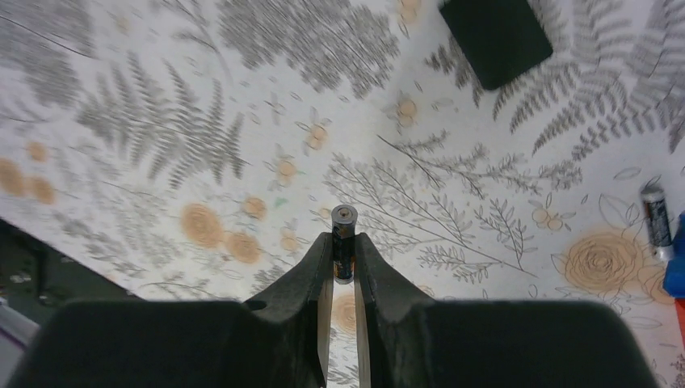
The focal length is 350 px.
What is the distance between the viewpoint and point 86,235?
33.3cm

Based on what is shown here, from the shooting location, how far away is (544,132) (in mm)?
199

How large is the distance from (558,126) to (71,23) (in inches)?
13.57

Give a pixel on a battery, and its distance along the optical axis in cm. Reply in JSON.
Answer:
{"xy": [343, 217], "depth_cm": 13.5}

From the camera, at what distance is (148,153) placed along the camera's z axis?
0.281 m

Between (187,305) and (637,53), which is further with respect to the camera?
(637,53)

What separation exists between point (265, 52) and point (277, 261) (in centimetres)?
15.6

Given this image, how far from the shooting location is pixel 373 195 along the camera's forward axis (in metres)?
0.240

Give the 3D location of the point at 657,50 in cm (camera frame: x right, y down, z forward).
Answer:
(15.6, -7.4, 17.3)

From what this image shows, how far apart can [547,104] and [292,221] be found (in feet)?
0.600

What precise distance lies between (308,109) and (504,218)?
145 mm

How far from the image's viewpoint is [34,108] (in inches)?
11.72

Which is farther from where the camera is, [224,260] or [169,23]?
[224,260]

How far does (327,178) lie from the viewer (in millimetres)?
245

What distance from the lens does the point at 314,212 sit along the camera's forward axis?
25.7 cm

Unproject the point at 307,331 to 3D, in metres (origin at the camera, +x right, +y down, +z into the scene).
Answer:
(-0.007, 0.025, 0.065)

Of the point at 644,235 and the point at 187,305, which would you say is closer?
the point at 187,305

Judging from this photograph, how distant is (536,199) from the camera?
0.212 meters
